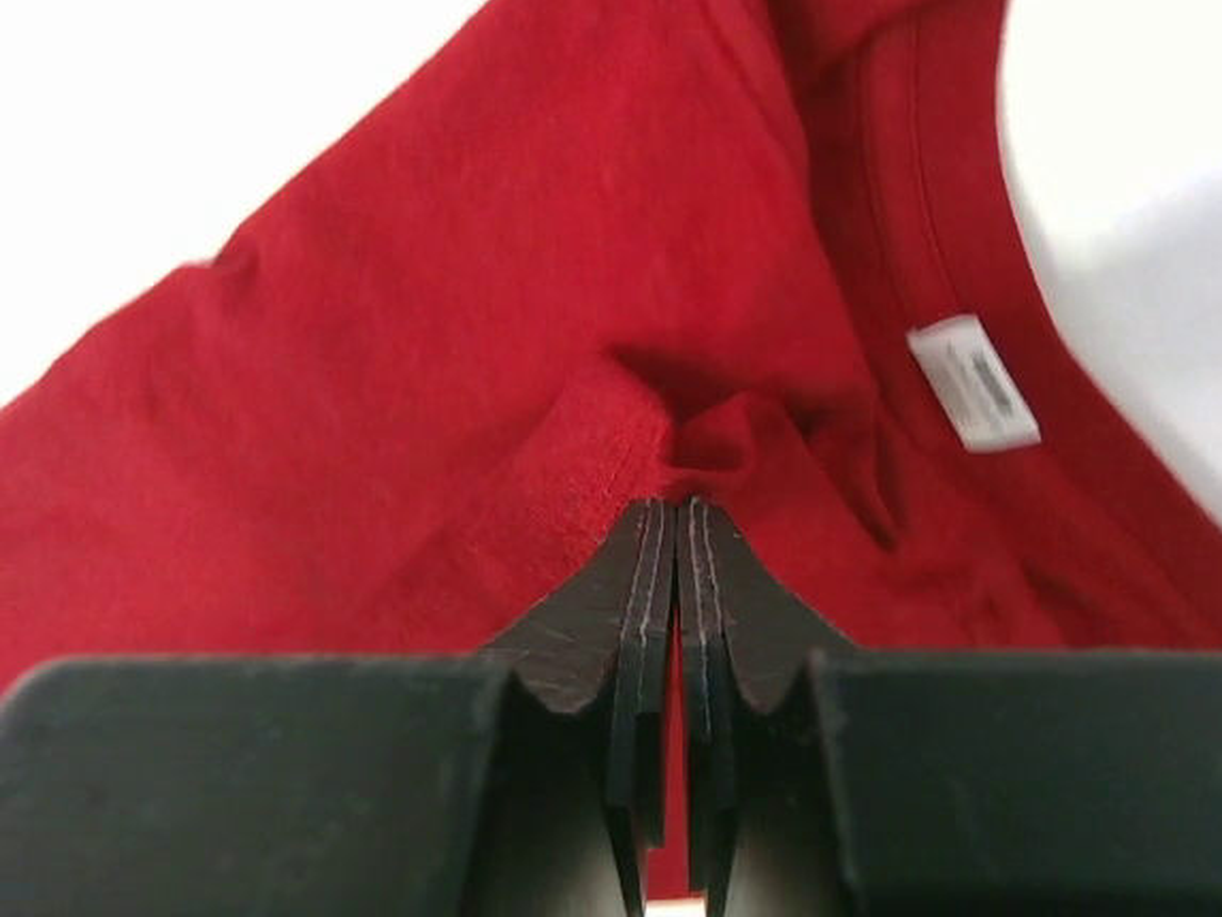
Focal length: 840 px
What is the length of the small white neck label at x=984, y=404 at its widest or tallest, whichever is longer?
2.9 centimeters end to end.
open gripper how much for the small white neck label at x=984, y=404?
1.5 centimeters wide.
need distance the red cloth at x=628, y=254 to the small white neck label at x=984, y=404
It's about 7.9 centimeters.
